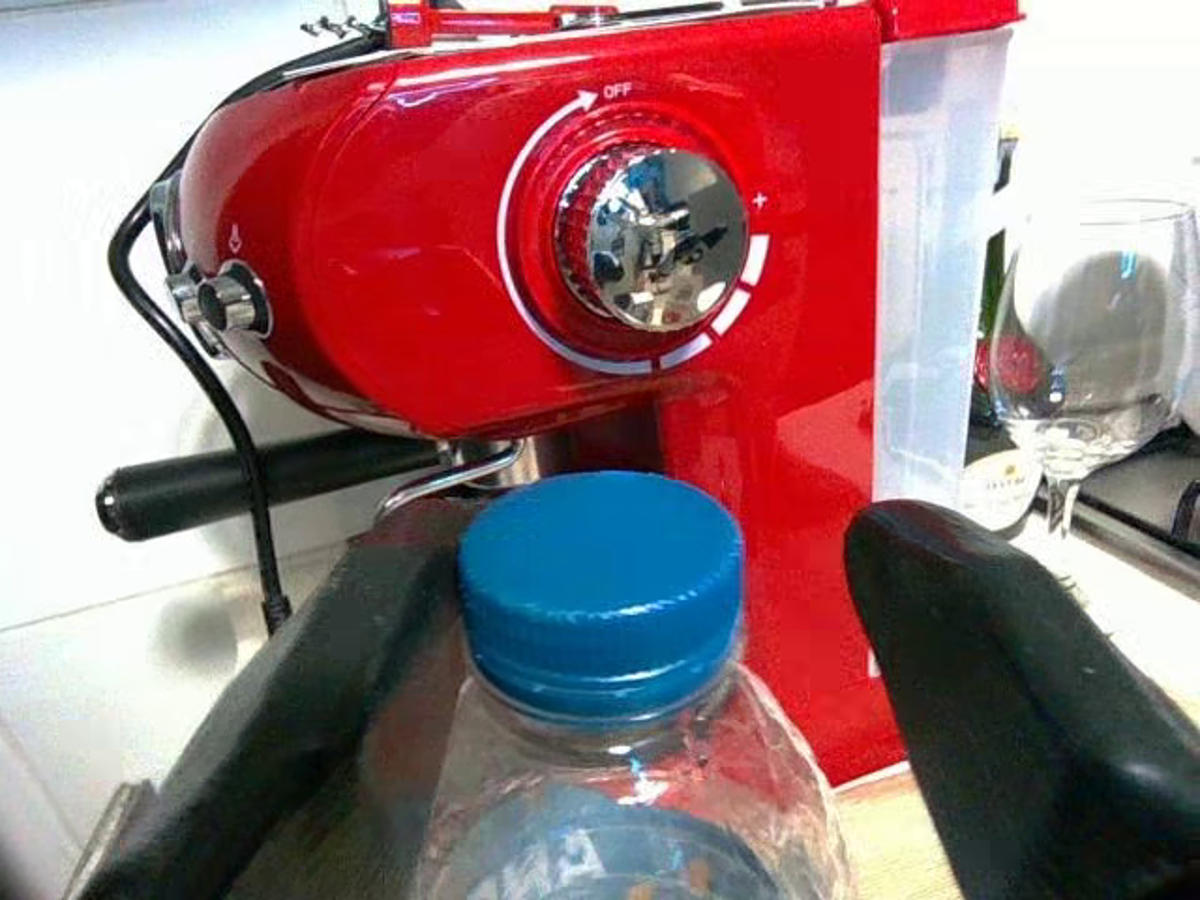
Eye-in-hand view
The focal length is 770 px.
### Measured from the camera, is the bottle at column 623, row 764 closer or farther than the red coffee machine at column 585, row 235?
closer

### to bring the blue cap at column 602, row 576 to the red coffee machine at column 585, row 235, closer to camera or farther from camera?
farther

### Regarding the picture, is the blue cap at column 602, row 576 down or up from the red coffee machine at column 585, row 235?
down

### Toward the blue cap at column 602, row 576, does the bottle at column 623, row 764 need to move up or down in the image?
up

